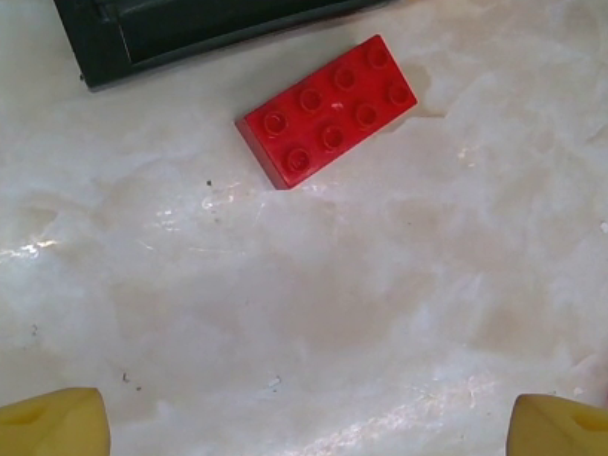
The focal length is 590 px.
Relative to where the gripper currently aims, the red lego located at (x=299, y=132) lies 0.3 centimetres left and 0.1 centimetres up.
The forward offset of the red lego located at (x=299, y=132) from the gripper's fingertips along the gripper's axis is 14.0 centimetres.
